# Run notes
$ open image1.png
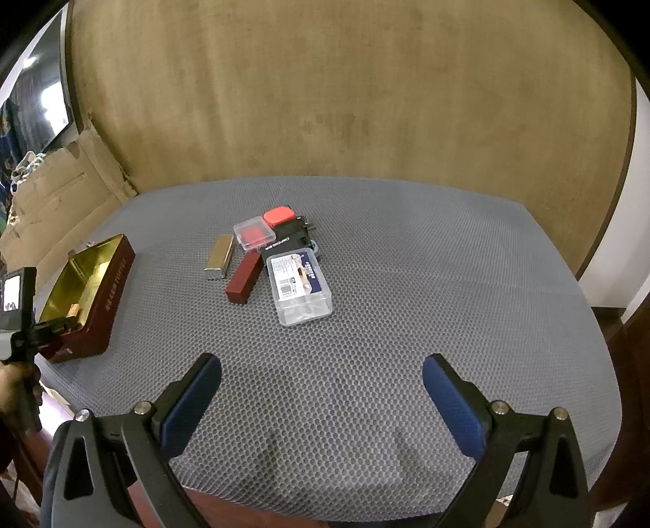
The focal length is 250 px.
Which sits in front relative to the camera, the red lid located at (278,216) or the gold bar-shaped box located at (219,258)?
gold bar-shaped box
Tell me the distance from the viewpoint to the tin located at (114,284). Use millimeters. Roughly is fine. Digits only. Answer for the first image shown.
293
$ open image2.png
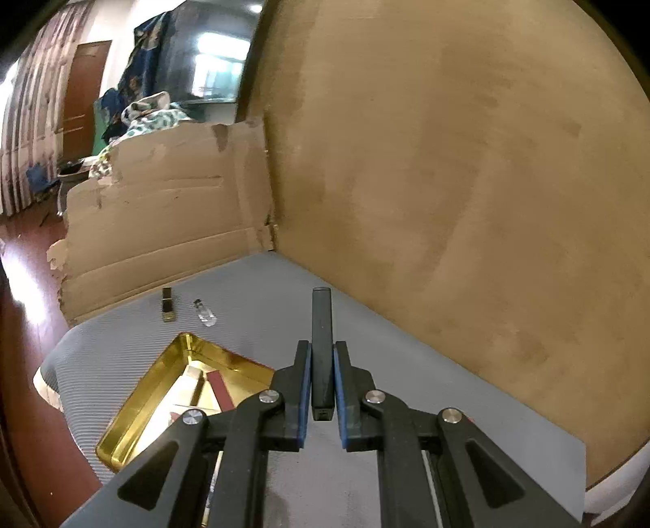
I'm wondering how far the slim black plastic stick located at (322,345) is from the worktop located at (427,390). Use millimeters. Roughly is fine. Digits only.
396
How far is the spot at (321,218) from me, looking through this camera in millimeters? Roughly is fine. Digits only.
556
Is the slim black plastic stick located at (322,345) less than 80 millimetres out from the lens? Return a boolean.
False
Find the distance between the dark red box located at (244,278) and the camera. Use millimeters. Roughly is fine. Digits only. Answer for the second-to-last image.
293
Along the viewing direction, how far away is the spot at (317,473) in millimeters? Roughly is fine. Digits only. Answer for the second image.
247
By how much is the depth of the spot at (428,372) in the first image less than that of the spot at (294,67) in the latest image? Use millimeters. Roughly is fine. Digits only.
328
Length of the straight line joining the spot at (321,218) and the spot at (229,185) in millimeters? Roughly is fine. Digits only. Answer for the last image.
275
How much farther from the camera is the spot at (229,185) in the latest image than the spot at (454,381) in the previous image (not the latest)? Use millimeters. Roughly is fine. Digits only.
525
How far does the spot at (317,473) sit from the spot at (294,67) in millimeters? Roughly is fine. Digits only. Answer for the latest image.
766
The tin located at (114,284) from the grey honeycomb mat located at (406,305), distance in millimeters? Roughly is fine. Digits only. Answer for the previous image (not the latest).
423
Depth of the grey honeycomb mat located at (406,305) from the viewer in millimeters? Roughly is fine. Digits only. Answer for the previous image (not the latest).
274
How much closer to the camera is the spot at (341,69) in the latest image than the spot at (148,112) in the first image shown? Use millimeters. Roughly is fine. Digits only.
66
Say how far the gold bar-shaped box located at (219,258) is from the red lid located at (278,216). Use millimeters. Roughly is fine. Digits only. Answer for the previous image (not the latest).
115
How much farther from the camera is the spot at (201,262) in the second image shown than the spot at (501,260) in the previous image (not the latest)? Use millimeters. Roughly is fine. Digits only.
239
